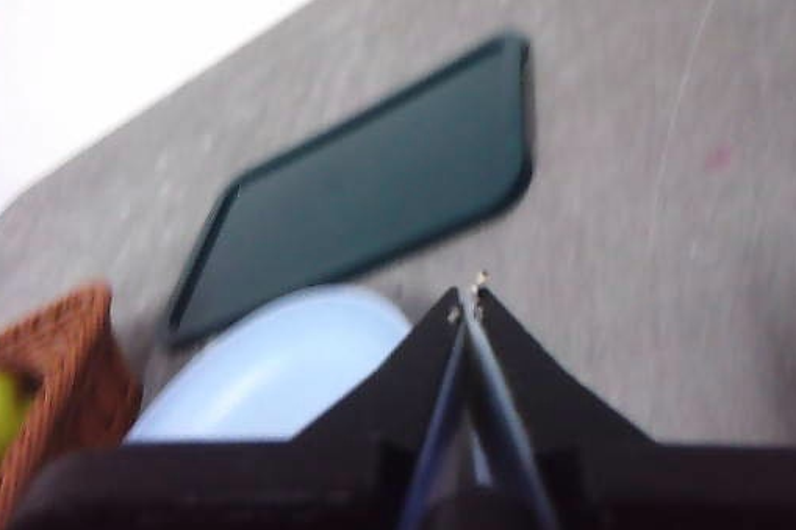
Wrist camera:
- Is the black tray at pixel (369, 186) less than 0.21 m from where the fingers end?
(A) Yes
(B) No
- B
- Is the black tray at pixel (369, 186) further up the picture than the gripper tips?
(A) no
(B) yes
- B
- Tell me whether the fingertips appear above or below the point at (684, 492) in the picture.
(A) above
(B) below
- A
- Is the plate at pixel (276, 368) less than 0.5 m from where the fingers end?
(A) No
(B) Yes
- B
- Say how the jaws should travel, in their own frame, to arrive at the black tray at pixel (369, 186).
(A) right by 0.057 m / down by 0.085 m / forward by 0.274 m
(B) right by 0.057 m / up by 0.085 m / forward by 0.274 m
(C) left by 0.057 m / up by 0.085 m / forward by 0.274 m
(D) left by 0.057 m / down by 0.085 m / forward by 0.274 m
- D
